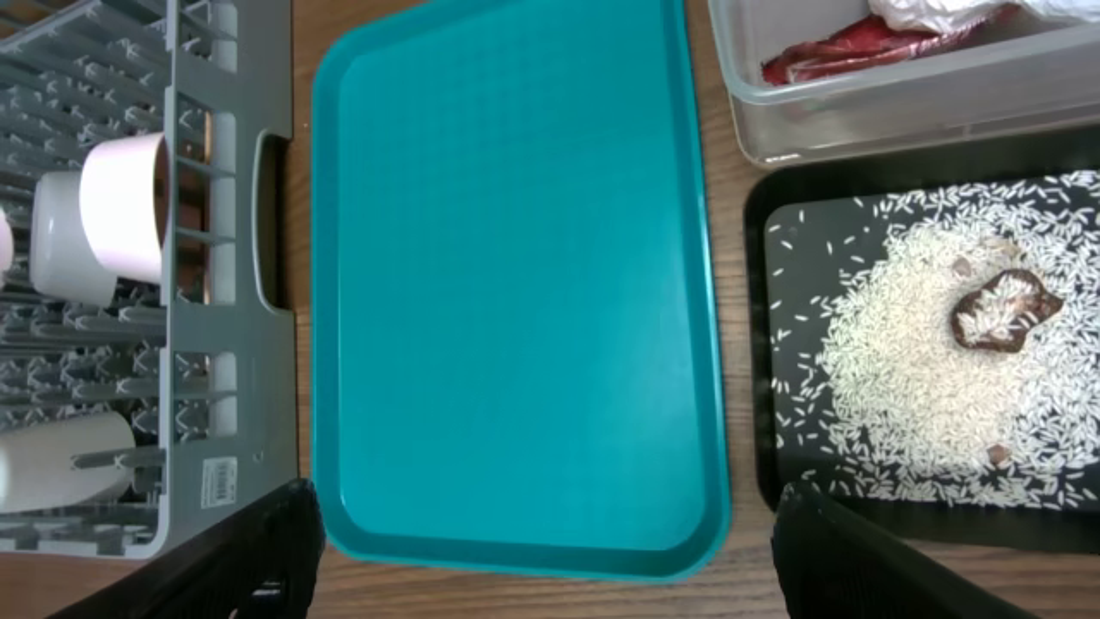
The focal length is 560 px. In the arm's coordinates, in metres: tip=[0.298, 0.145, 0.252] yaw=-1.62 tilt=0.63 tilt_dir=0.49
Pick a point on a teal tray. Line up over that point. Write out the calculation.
Teal tray: at (521, 429)
Where the gripper would land: (698, 408)
Offset right in the image ≈ -0.116 m
Offset up in the image ≈ -0.018 m
Image right, in the arm's axes = (cos(yaw), sin(yaw)) = (cos(-1.62), sin(-1.62)) = (-0.049, -0.999)
Image up, in the arm's axes = (-sin(yaw), cos(yaw)) = (0.999, -0.049)
Move = offset right * image right + offset up * image up = -0.116 * (-0.049, -0.999) + (-0.018) * (0.999, -0.049) = (-0.012, 0.117) m
Target = tip + move = (0.298, 0.145) + (-0.012, 0.117) = (0.286, 0.262) m
Distance to move = sqrt((-0.012)^2 + 0.117^2) = 0.118 m
Lined up before moving (within 0.02 m)? 0.118 >= 0.02, so no
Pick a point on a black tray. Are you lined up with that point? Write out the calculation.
Black tray: at (1059, 152)
Where the gripper would land: (698, 408)
Offset right in the image ≈ 0.180 m
Offset up in the image ≈ 0.131 m
Image right, in the arm's axes = (cos(yaw), sin(yaw)) = (cos(-1.62), sin(-1.62)) = (-0.049, -0.999)
Image up, in the arm's axes = (-sin(yaw), cos(yaw)) = (0.999, -0.049)
Move = offset right * image right + offset up * image up = 0.180 * (-0.049, -0.999) + 0.131 * (0.999, -0.049) = (0.122, -0.186) m
Target = tip + move = (0.298, 0.145) + (0.122, -0.186) = (0.420, -0.041) m
Distance to move = sqrt(0.122^2 + (-0.186)^2) = 0.222 m
Lined up (within 0.02 m)? 0.222 >= 0.02, so no
